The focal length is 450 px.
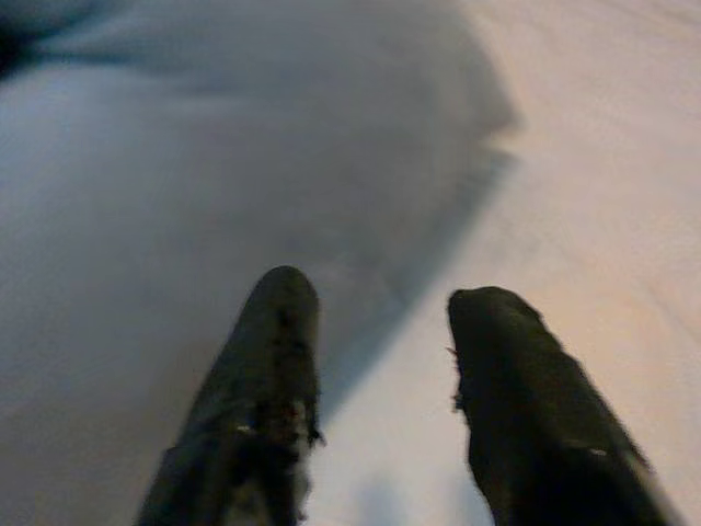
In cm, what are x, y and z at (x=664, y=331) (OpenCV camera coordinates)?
(17.3, 3.8, 24.4)

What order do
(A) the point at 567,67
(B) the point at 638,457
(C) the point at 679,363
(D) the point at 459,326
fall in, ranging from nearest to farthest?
1. (B) the point at 638,457
2. (D) the point at 459,326
3. (C) the point at 679,363
4. (A) the point at 567,67

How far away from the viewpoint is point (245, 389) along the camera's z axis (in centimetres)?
6.2

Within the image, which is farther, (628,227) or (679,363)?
(628,227)

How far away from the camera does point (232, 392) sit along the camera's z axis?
0.204 ft

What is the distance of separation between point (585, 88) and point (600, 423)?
47.6 centimetres

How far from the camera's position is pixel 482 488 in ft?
0.233

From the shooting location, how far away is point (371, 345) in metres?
0.267

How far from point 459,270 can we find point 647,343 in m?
0.113

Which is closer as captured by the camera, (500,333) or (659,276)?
(500,333)

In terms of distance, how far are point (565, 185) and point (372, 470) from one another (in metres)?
0.257

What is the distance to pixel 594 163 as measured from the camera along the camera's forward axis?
0.358 metres

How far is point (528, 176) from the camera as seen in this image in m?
0.362

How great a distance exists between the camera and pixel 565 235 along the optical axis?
1.014 feet

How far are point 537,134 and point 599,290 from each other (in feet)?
0.617

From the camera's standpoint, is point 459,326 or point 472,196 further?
point 472,196

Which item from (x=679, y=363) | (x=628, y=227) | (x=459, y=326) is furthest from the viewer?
(x=628, y=227)

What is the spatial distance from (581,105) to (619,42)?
15.7 centimetres

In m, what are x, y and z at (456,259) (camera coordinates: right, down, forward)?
(0.074, -0.002, 0.308)

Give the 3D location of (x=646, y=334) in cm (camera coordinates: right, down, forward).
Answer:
(16.4, 4.0, 24.5)

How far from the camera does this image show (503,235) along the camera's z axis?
32.0 centimetres

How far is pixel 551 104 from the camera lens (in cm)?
43.4
